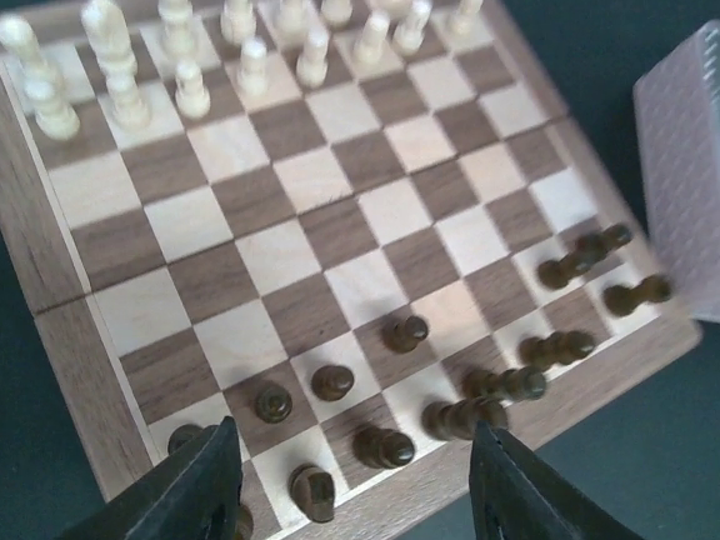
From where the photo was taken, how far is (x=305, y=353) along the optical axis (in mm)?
210

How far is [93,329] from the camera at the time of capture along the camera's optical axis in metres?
0.194

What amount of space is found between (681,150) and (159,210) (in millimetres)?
292

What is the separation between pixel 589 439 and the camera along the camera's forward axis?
253 millimetres

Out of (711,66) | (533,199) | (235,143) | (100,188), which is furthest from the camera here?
(711,66)

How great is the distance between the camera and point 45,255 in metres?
0.198

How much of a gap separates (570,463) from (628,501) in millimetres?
37

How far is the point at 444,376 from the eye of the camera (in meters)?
0.221

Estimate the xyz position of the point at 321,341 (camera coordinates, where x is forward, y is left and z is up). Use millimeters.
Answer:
(213, 17, -31)

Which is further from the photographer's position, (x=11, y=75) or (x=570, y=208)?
(x=570, y=208)

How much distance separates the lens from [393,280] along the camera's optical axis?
0.229 metres

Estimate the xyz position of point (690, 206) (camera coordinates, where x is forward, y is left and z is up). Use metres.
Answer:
(0.279, -0.188, 0.036)

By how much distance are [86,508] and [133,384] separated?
2.25 inches

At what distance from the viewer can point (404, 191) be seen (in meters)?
0.244

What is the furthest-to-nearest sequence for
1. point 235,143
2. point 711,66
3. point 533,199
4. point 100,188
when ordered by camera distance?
point 711,66 > point 533,199 > point 235,143 > point 100,188

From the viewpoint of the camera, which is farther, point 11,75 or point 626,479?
point 626,479

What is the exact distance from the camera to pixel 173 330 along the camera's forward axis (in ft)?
0.658

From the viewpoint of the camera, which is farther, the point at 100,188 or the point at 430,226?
the point at 430,226

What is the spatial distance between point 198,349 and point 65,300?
5.6 cm

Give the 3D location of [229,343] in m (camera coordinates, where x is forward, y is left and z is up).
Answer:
(0.204, 0.055, -0.031)

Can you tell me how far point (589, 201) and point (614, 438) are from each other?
127mm

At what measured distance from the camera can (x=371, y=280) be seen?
0.227 metres

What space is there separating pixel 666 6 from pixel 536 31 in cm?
12.3
